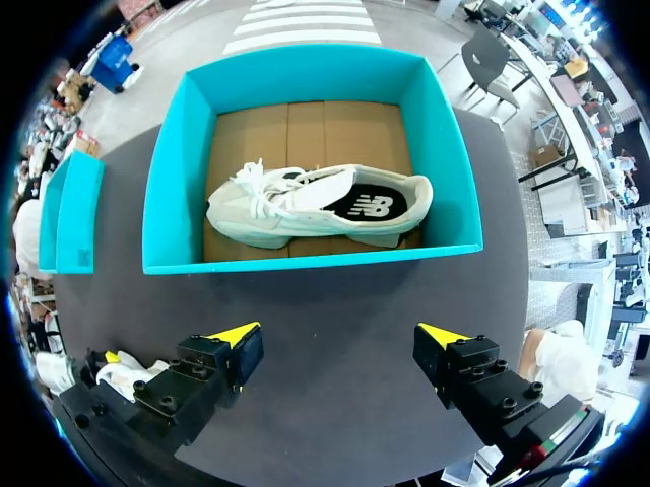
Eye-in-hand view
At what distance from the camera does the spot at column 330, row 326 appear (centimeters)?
31 cm
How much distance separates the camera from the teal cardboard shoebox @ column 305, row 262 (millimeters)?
176 mm
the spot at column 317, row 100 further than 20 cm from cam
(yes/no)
yes
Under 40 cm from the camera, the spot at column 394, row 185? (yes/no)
yes
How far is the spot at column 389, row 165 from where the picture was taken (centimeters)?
33 cm
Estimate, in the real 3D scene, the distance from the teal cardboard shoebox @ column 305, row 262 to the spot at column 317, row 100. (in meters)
0.32 m
